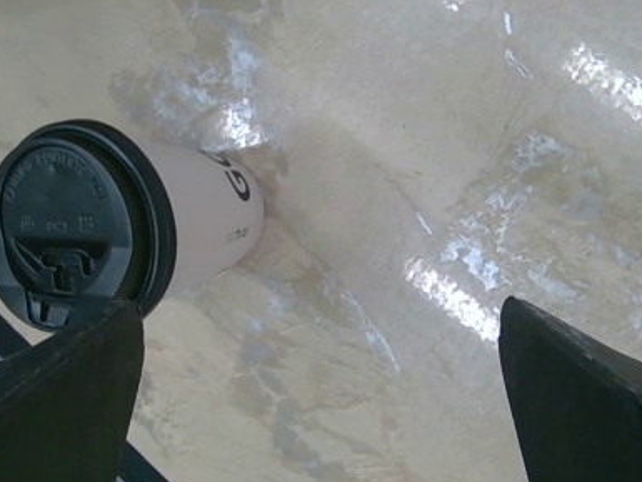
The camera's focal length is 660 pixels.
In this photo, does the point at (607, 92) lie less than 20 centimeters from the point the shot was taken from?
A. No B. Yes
A

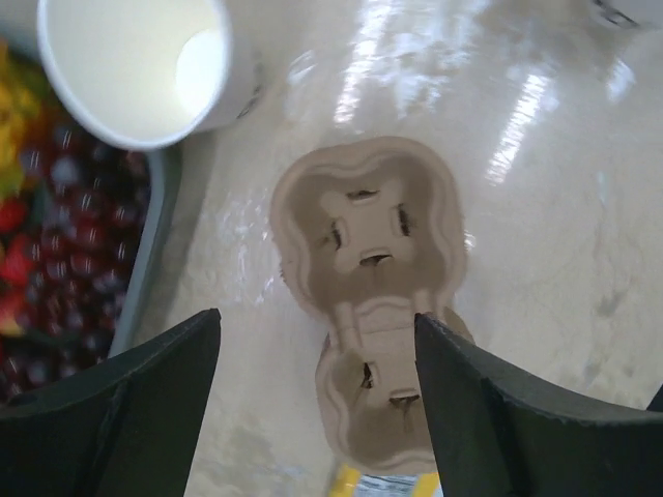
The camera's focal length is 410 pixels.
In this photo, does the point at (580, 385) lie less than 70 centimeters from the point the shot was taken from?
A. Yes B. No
A

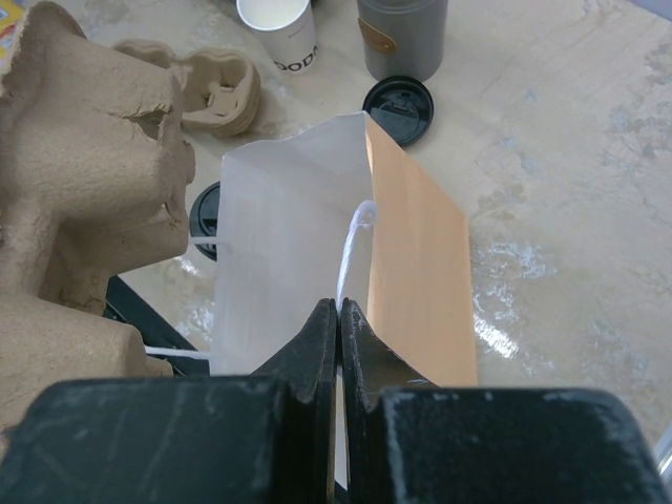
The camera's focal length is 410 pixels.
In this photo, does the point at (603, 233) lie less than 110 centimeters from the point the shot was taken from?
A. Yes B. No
A

